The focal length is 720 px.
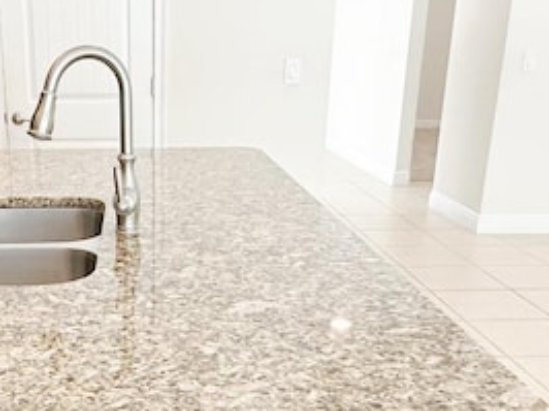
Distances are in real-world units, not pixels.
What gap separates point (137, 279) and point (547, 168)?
4.27 m

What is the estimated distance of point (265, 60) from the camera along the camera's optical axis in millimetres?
3851

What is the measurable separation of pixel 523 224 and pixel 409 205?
946mm

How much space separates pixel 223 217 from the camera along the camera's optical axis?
1.63 m

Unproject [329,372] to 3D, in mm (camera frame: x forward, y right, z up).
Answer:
(859, 62, -198)

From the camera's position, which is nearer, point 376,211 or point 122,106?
point 122,106

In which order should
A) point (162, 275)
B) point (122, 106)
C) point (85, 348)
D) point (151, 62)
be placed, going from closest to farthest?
point (85, 348), point (162, 275), point (122, 106), point (151, 62)

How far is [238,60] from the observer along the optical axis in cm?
382

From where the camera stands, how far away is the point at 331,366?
2.87ft

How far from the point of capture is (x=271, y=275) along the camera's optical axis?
1.23 metres

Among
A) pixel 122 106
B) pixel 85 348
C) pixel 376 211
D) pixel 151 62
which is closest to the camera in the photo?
pixel 85 348

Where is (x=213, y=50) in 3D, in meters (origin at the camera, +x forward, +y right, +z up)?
(3.78, -0.33, 0.78)

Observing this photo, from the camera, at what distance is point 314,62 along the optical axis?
3.91 metres

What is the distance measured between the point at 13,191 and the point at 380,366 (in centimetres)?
125

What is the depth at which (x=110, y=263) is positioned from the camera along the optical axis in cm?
126

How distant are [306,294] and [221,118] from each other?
281 cm

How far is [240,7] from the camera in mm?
3767

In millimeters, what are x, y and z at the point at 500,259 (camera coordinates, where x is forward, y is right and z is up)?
(4463, 1263, -329)

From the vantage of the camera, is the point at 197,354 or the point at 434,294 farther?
the point at 434,294

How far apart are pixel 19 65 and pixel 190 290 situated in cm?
289

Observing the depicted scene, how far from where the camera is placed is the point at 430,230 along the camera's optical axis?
5084mm

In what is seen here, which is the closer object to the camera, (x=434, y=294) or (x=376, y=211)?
(x=434, y=294)

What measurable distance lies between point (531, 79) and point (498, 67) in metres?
0.20
